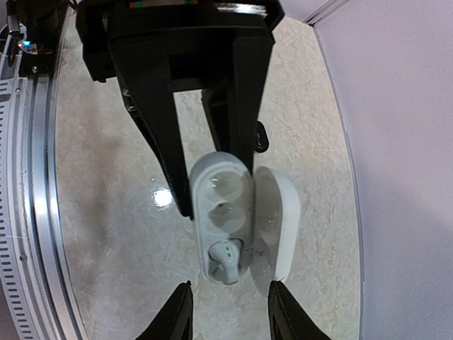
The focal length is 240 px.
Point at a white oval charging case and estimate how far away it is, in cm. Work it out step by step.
Location: (248, 217)
Endpoints: (194, 212), (297, 235)
Apparent size = √((297 - 194)² + (235 - 212)²) = 106 px
Actual size ≈ 4.0 cm
Distance = focal length · actual size / apparent size = 240 · 4.0 / 106 = 9.1 cm
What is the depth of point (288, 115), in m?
0.55
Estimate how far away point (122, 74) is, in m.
0.08
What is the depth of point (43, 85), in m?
0.31
